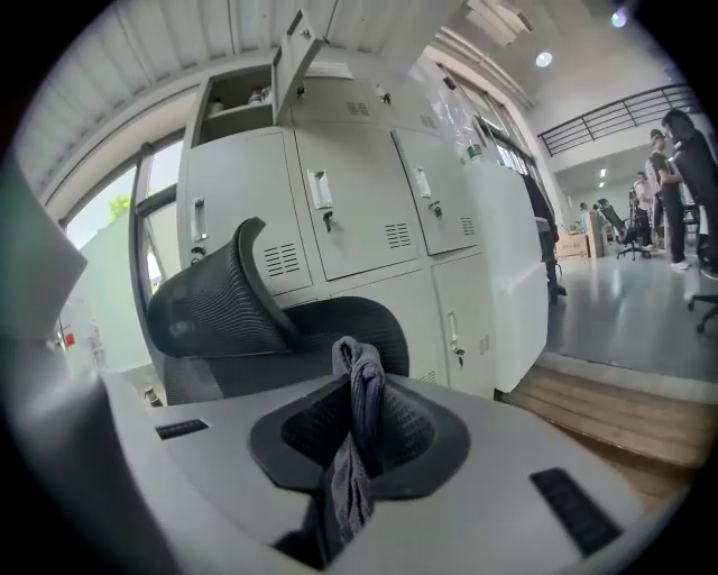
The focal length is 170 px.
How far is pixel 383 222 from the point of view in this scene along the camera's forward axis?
1.389 feet

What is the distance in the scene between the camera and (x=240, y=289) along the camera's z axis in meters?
0.121

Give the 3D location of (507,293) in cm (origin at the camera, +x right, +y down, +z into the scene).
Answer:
(54.4, 1.3, 53.3)

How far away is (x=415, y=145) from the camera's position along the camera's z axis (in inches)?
18.15

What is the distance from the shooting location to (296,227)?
354 millimetres

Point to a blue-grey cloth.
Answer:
(357,439)

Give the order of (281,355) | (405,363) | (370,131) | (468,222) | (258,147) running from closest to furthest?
(405,363), (281,355), (258,147), (370,131), (468,222)

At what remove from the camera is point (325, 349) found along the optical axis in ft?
0.542

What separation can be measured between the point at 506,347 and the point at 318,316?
30.79 inches

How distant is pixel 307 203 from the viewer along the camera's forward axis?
14.28 inches

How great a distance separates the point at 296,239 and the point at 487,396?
3.168 feet

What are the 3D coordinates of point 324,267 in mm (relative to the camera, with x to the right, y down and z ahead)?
(-87, -50, 374)

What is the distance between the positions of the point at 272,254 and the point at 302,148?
0.291 m

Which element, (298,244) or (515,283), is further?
(515,283)

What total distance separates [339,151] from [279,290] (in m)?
0.394

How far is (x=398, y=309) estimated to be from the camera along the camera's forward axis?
1.429 ft

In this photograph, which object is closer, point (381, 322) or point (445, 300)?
point (381, 322)

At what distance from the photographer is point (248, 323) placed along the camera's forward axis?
0.142m
